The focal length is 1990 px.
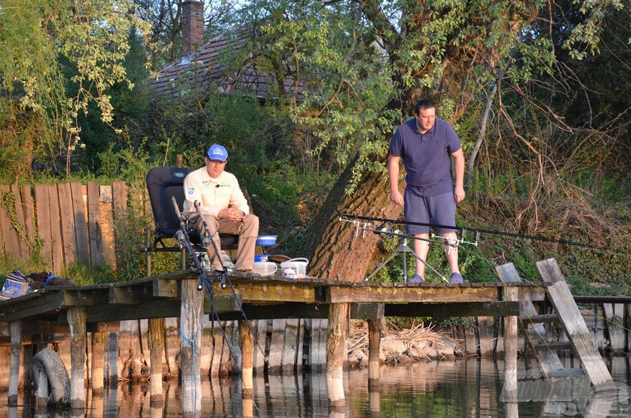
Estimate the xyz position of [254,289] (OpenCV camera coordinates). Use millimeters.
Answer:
(-513, 675, 16609)

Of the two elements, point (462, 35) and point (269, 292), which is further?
point (462, 35)

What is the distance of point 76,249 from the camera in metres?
26.4

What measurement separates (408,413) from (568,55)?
1901 centimetres

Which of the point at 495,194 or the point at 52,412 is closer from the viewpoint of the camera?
the point at 52,412

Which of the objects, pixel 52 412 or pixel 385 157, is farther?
pixel 385 157

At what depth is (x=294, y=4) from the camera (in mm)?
26079

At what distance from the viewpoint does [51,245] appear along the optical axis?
2608 centimetres

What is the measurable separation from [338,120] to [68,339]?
4.03 meters

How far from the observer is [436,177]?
19142 millimetres

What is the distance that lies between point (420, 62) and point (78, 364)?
627cm

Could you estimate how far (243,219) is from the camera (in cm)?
1853

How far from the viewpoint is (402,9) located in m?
24.2

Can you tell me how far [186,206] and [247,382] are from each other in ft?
12.2

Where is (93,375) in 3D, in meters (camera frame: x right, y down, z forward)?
(-2.46, 1.84, 22.06)

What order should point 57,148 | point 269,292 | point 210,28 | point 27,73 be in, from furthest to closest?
point 210,28 → point 57,148 → point 27,73 → point 269,292

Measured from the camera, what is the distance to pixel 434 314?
72.7 feet

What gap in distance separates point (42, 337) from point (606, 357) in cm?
1038

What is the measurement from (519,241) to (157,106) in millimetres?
6978

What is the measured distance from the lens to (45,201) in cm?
2625

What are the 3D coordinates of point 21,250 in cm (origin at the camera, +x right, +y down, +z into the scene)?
(-382, 55, 2579)

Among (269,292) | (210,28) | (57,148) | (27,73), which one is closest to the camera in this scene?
(269,292)

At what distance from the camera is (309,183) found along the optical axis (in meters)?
34.2
